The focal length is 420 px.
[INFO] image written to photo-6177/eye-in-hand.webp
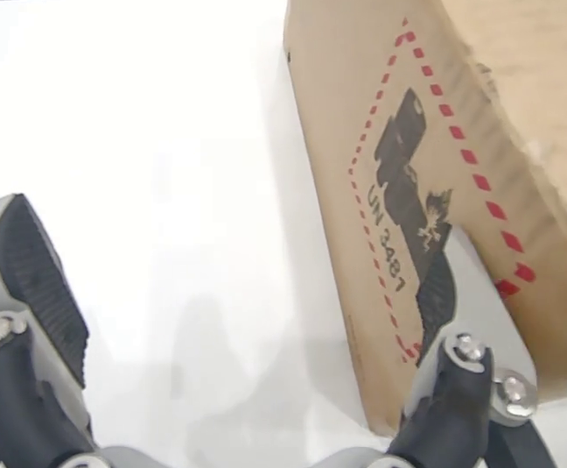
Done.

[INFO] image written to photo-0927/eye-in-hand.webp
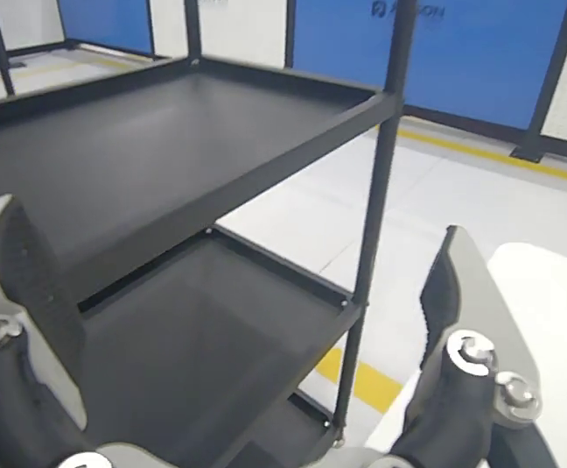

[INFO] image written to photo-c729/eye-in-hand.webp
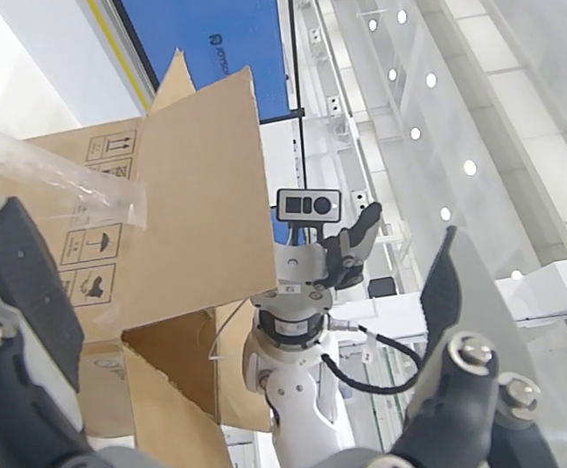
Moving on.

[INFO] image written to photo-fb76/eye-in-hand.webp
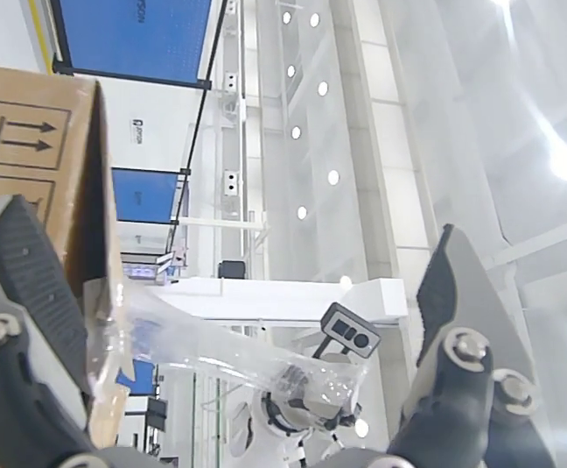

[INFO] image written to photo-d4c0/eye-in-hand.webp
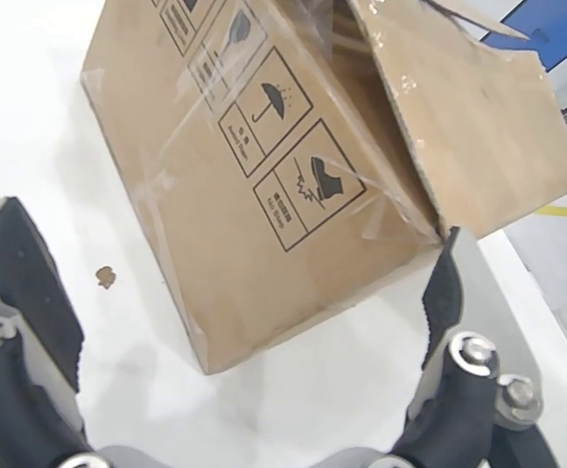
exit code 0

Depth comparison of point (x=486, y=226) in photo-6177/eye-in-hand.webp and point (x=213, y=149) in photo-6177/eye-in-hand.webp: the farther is point (x=213, y=149) in photo-6177/eye-in-hand.webp.
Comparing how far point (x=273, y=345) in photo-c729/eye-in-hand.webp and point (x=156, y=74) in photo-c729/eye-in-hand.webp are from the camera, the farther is point (x=156, y=74) in photo-c729/eye-in-hand.webp.
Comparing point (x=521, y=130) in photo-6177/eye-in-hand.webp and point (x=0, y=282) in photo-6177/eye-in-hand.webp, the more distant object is point (x=521, y=130) in photo-6177/eye-in-hand.webp.
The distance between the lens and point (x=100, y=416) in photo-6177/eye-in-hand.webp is 8.0 in.
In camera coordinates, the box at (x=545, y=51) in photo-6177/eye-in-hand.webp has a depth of 4.5 in.
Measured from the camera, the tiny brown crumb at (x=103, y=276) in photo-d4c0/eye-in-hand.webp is 9.1 in away.
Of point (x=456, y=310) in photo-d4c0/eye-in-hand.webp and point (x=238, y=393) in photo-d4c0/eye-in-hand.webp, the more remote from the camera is point (x=238, y=393) in photo-d4c0/eye-in-hand.webp.
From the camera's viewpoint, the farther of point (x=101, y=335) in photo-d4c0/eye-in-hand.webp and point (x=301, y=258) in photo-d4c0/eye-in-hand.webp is point (x=101, y=335) in photo-d4c0/eye-in-hand.webp.
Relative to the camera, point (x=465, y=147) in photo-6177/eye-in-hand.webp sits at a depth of 4.7 in.
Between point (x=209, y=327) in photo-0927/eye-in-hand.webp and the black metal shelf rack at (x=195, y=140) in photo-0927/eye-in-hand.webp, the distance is 14.3 in.
